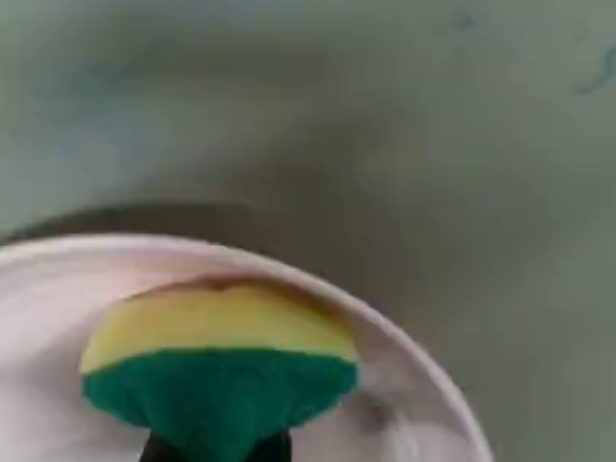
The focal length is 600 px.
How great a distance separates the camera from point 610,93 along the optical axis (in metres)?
0.153

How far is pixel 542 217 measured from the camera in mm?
162

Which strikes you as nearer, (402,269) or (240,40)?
(240,40)

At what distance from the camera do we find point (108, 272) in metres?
0.145

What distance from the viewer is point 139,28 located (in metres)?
0.134

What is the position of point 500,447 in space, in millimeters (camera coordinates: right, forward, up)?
(59, 186, -67)

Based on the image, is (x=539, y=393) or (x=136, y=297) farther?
(x=539, y=393)

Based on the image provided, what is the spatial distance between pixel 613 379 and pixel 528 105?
88 millimetres

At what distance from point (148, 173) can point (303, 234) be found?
1.65 inches

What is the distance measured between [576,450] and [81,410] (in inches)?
5.96

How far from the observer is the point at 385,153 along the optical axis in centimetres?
15.1

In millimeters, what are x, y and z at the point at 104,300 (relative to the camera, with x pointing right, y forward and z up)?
(-52, 149, -18)

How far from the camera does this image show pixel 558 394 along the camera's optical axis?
0.595ft

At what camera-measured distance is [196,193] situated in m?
0.149

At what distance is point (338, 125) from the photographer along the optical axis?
148 millimetres

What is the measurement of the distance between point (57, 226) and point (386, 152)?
0.278 feet

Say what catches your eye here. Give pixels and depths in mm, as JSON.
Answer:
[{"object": "sponge", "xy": [220, 377], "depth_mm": 130}]

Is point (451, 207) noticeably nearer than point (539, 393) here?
Yes
